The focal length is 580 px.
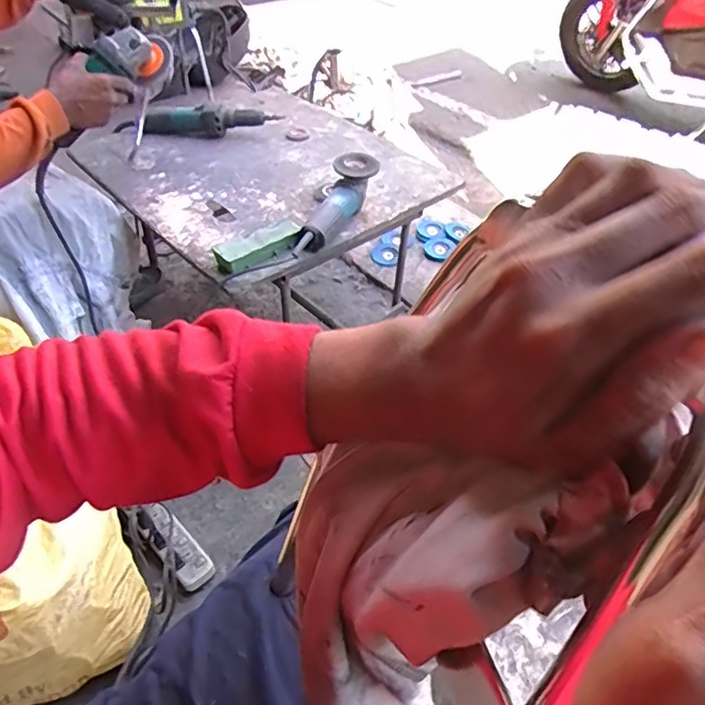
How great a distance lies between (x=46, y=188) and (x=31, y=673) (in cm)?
84.9

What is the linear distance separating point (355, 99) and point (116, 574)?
2372 mm

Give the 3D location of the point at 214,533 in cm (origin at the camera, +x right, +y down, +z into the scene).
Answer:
(-27.7, 36.4, 116.2)

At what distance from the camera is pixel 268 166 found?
145.1 centimetres

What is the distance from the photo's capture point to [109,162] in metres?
1.400

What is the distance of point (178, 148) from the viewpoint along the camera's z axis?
151.8 cm

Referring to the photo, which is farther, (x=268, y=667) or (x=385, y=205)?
(x=385, y=205)

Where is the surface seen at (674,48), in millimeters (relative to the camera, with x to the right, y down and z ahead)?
(1306, -1232, 2388)

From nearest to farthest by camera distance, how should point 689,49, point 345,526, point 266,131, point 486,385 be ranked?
point 486,385
point 345,526
point 266,131
point 689,49

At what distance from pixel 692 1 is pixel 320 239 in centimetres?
200.1

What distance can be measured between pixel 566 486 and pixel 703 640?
3.23 inches

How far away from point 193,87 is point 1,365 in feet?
8.754

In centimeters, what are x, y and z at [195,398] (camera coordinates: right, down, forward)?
(-6.8, 2.0, 25.1)

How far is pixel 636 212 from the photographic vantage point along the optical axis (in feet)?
0.570

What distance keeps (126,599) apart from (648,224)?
1.010 m

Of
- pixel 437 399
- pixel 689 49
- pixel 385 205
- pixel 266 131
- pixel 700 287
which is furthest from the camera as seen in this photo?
pixel 689 49

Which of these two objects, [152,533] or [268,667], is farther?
[152,533]

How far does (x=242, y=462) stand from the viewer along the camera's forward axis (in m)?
0.265

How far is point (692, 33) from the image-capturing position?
2301mm

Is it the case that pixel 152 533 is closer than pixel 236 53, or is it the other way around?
pixel 152 533

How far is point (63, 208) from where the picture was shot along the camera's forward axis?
113.7 centimetres

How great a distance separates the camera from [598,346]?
0.162 metres

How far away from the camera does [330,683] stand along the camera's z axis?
28.8 centimetres
